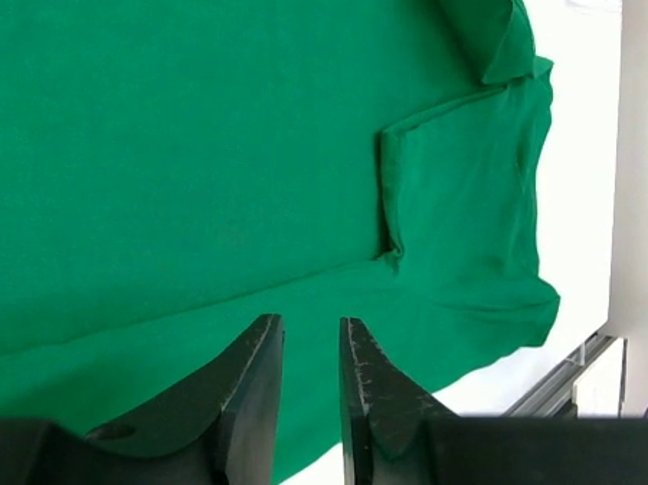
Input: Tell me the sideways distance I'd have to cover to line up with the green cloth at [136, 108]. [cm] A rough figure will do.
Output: 6 left
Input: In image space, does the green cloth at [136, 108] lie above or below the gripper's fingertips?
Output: above
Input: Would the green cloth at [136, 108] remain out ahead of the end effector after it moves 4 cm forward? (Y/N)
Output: Y
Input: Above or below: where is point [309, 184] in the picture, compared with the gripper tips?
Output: above
